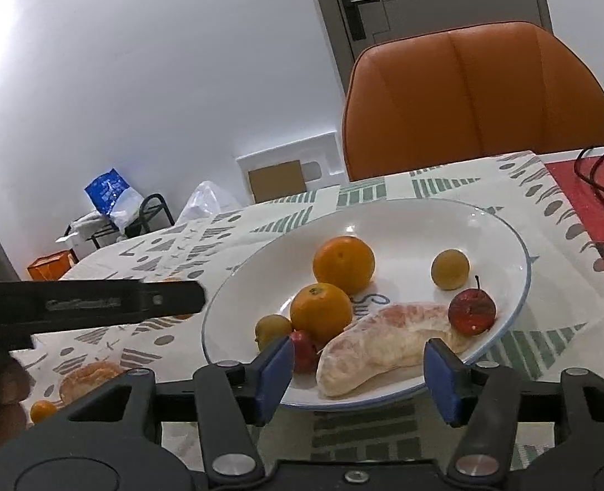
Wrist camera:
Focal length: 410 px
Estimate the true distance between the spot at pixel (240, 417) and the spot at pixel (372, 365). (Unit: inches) About 5.9 in.
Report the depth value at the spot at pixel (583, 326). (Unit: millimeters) About 180 mm.
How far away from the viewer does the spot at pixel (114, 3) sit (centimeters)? About 155.2 cm.
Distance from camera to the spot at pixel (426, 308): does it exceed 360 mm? No.
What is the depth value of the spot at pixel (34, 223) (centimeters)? About 227.8 cm.
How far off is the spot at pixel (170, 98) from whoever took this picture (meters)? About 1.736 m.
